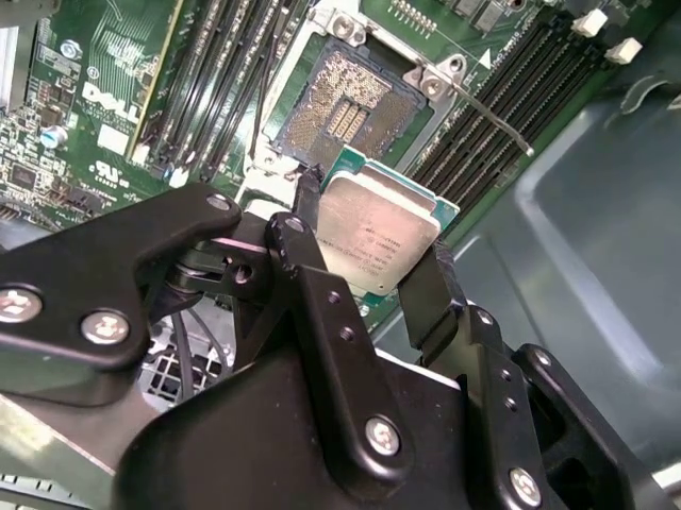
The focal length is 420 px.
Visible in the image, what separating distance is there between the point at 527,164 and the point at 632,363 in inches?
4.54

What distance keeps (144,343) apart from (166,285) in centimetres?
3.8

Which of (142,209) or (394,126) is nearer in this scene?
(142,209)

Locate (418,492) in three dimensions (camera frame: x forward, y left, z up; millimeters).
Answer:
(66, -13, -38)

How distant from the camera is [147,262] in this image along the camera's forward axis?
79 mm

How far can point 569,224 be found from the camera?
180 mm

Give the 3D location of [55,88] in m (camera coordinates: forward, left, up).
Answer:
(0.192, 0.131, 0.076)

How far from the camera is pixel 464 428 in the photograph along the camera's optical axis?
0.273ft

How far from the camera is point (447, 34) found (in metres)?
0.178

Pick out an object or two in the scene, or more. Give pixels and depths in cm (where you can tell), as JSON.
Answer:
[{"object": "cpu", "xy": [378, 230], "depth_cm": 14.4}, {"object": "thin locking lever", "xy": [490, 116]}]

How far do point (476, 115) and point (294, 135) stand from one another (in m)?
0.086

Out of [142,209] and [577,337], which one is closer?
[142,209]

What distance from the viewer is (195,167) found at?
0.207 meters

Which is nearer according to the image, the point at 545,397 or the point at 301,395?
the point at 301,395

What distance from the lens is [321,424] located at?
0.066m

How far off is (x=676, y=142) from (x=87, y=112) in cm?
25.0

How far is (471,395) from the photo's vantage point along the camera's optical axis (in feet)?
0.293

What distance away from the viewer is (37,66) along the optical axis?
18.8 centimetres
